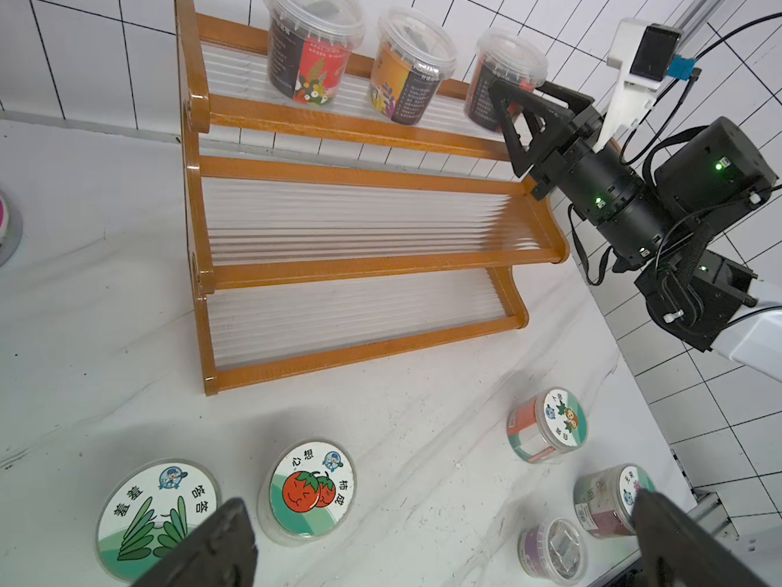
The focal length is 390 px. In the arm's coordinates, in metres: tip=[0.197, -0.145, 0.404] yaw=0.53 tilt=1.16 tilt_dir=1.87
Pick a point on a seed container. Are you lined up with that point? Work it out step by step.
Seed container: at (511, 62)
Where the gripper would land, going straight down: (247, 572)
Gap right in the picture ≈ 0.086 m
Gap up in the picture ≈ 0.336 m
Picture right, in the arm's axes = (cos(yaw), sin(yaw)) = (cos(0.53), sin(0.53)) = (0.863, 0.506)
Picture up, in the arm's axes = (-sin(yaw), cos(yaw)) = (-0.506, 0.863)
Move = gap right × picture right + gap up × picture up = 0.086 × (0.863, 0.506) + 0.336 × (-0.506, 0.863) = (-0.096, 0.333) m
Goal = tip + move = (0.197, -0.145) + (-0.096, 0.333) = (0.101, 0.188) m
Length of the move = √((-0.096)² + 0.333²) = 0.347 m
Lined up (within 0.02 m)? 0.347 ≥ 0.02, so no
